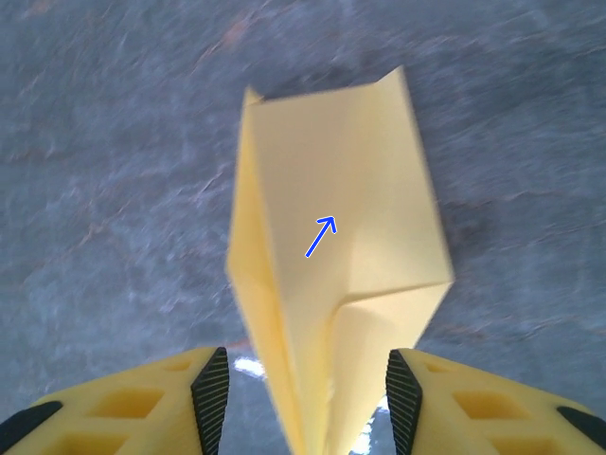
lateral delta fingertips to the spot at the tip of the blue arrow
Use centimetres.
Right 1.1 centimetres.
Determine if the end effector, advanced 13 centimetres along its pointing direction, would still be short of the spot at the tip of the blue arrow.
No.
